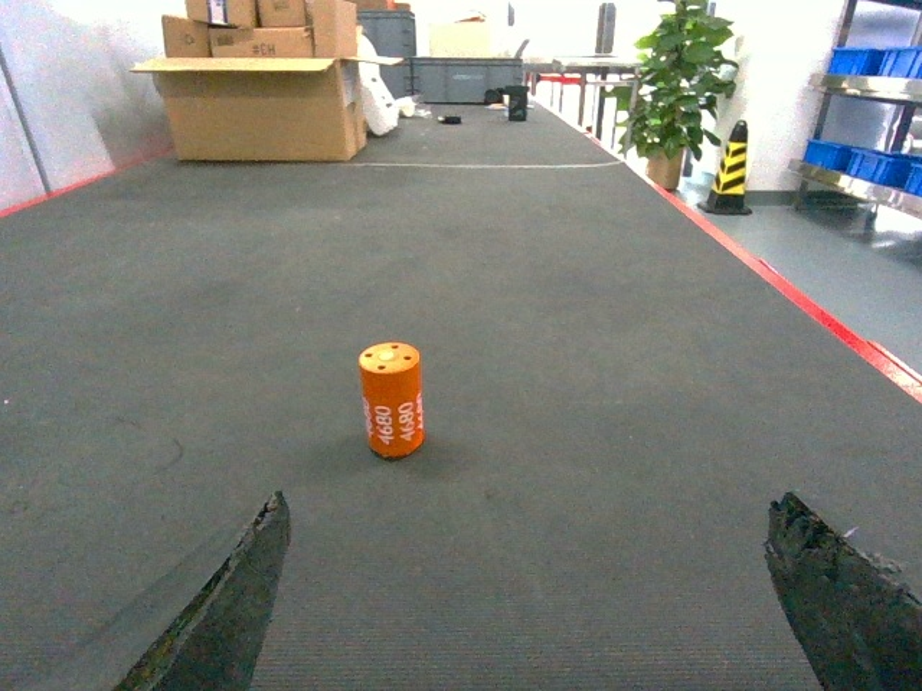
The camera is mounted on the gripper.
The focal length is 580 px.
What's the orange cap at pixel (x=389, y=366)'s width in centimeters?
4.2

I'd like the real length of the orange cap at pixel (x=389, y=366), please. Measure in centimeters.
8.6

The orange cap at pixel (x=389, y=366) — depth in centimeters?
41.0

